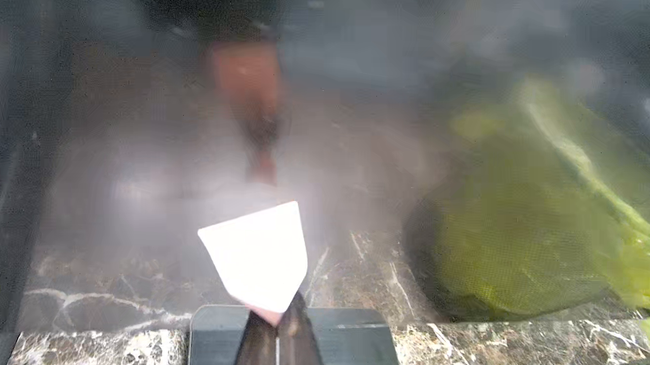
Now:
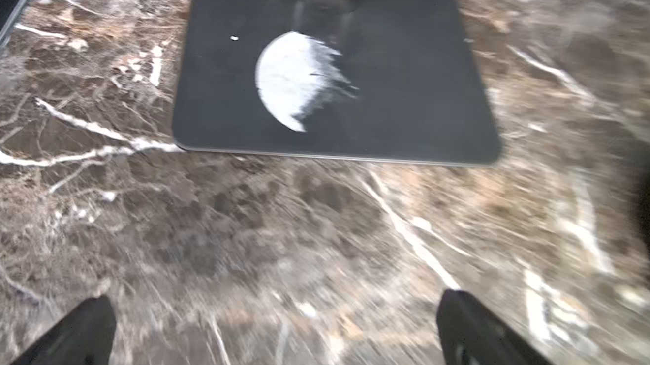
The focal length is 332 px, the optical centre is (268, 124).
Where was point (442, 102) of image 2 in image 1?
out of view
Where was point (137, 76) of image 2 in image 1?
out of view
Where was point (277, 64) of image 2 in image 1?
hidden
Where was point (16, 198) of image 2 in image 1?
out of view
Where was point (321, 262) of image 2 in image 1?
out of view
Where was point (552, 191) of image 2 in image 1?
out of view
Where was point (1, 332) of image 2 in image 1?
out of view
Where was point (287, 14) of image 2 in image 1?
hidden
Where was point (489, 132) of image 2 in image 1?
out of view
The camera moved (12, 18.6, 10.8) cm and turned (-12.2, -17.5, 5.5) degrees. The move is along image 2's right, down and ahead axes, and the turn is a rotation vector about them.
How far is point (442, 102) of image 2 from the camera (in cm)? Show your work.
Same point in image 1: out of view, so can't triangulate
Estimated depth ~ 26.9 cm
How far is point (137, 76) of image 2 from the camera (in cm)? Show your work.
Same point in image 1: out of view, so can't triangulate
Estimated depth ~ 27.1 cm
